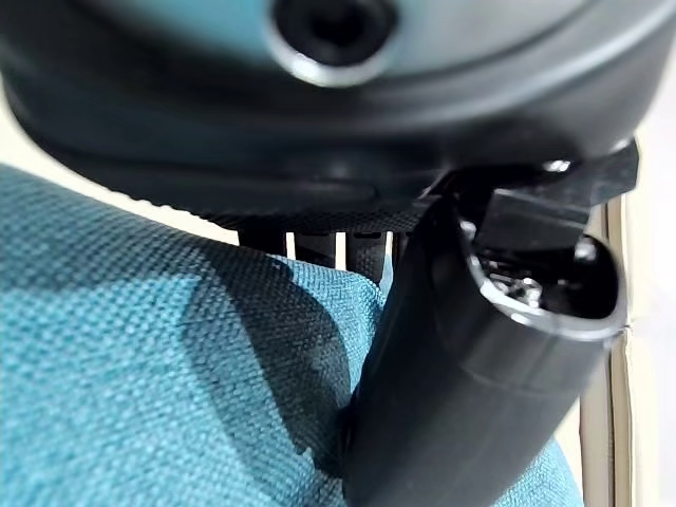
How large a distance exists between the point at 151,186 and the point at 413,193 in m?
0.06

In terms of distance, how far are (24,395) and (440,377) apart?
70 mm

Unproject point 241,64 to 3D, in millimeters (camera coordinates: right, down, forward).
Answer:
(-14, -26, 41)

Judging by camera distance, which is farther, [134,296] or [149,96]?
[134,296]

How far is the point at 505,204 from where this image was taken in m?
0.07

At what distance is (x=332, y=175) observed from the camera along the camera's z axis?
60 millimetres

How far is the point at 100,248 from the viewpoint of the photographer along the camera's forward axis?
0.207ft

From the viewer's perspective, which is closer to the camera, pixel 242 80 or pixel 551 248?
pixel 242 80

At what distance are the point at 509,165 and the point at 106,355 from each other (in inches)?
3.21

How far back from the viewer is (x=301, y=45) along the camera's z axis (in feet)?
0.14

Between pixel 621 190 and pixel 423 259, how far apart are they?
44mm

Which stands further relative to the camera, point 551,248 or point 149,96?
point 551,248

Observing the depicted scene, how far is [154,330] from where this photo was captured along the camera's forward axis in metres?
0.07

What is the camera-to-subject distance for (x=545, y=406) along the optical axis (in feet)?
0.20

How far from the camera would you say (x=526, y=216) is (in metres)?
0.07

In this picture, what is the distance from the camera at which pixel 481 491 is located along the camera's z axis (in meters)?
0.08

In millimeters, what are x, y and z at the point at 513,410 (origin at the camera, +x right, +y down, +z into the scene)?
(31, 28, 62)

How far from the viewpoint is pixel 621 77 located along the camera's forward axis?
0.04 m

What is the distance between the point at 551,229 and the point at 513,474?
2.24 inches

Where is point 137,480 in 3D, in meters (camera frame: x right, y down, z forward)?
(-0.037, 0.037, 0.054)

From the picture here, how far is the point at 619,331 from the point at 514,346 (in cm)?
1.9
